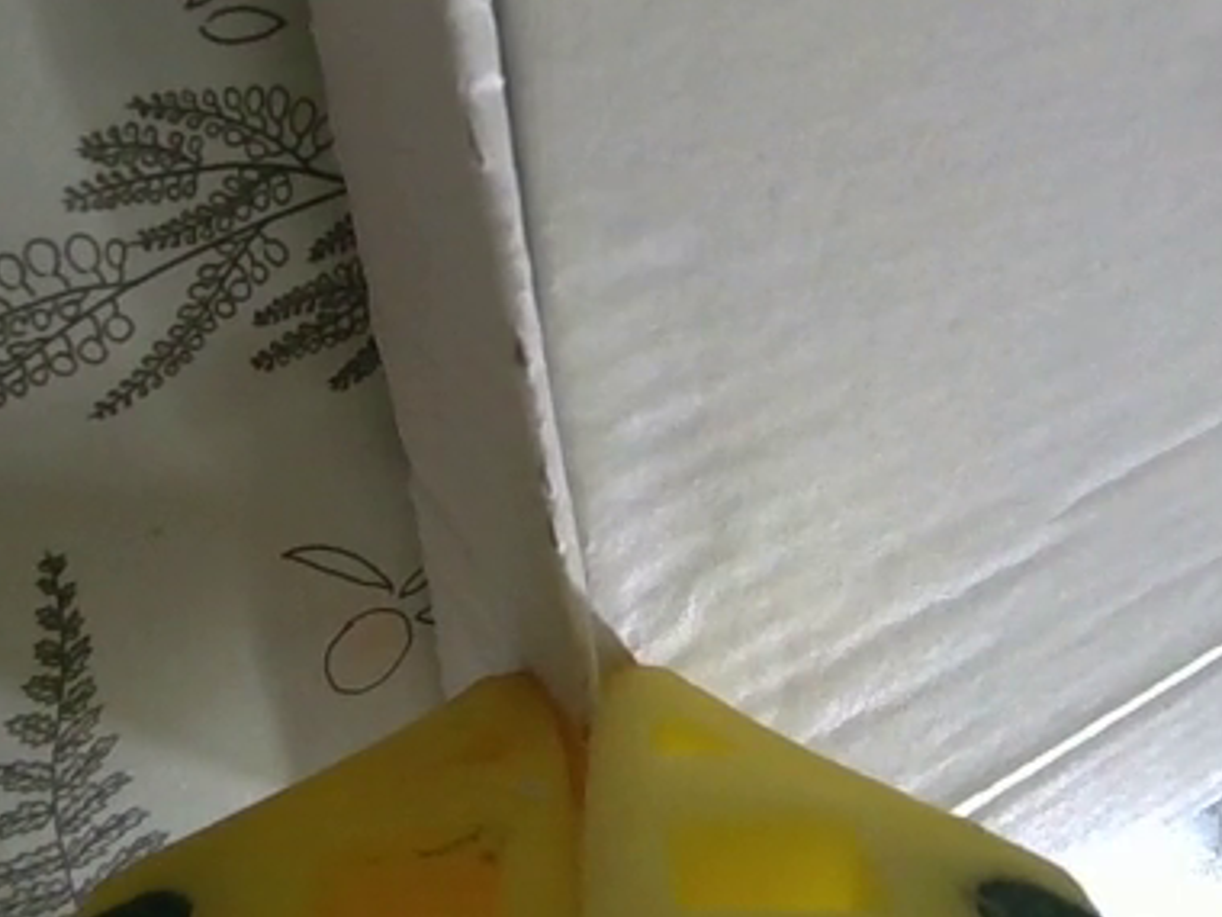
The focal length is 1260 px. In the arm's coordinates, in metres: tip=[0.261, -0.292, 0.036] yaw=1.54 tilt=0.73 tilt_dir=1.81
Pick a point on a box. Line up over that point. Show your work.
Box: pixel (455, 323)
Going straight down, the gripper lands at: (438, 646)
Error right in the image ≈ 0.002 m
Error up in the image ≈ 0.029 m
Image right, in the arm's axes = (cos(yaw), sin(yaw)) = (cos(1.54), sin(1.54)) = (0.031, 1.000)
Image up, in the arm's axes = (-sin(yaw), cos(yaw)) = (-1.000, 0.031)
Move = error right * image right + error up * image up = 0.002 * (0.031, 1.000) + 0.029 * (-1.000, 0.031) = (-0.029, 0.003) m
New position = tip + move = (0.261, -0.292) + (-0.029, 0.003) = (0.232, -0.289) m
Length of the move = sqrt((-0.029)^2 + 0.003^2) = 0.029 m
Lined up before the move (within 0.02 m)? 0.029 >= 0.02, so no
